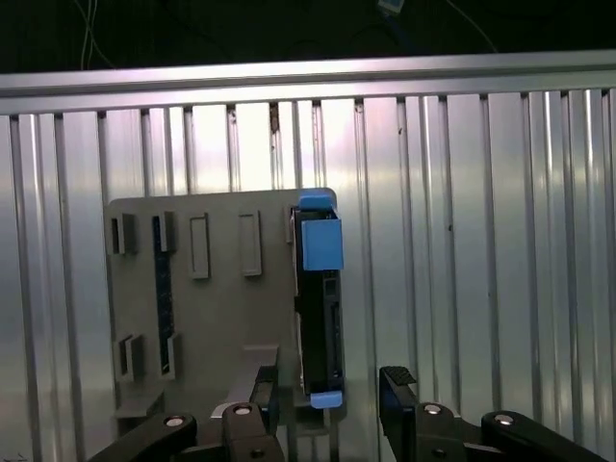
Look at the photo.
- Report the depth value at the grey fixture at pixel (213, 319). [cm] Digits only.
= 34.9
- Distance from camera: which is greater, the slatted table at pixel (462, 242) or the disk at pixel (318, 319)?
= slatted table
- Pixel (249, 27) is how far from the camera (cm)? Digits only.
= 115.4
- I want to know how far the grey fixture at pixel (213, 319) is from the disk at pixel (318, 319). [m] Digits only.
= 0.175
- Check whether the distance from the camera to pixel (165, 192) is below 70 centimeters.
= yes
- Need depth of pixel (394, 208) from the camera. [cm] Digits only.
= 36.1
